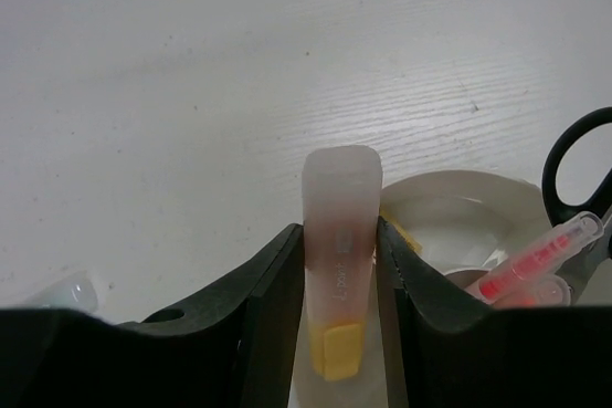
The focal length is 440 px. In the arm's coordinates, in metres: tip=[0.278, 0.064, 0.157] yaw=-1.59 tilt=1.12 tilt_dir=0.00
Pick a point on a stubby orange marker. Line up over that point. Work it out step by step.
Stubby orange marker: pixel (343, 216)
Going straight down, the gripper lands at: (340, 230)
Gap right in the picture: about 0.002 m
Gap up in the picture: about 0.004 m
Picture right, in the arm's axes = (cos(yaw), sin(yaw)) = (cos(-1.59), sin(-1.59)) = (-0.019, -1.000)
Picture up, in the arm's axes = (-sin(yaw), cos(yaw)) = (1.000, -0.019)
Move = gap right * picture right + gap up * picture up = 0.002 * (-0.019, -1.000) + 0.004 * (1.000, -0.019) = (0.004, -0.002) m
New position = tip + move = (0.278, 0.064) + (0.004, -0.002) = (0.282, 0.062) m
Length of the move = sqrt(0.004^2 + (-0.002)^2) = 0.004 m
Lined up before moving (within 0.02 m)? 0.004 < 0.02, so yes
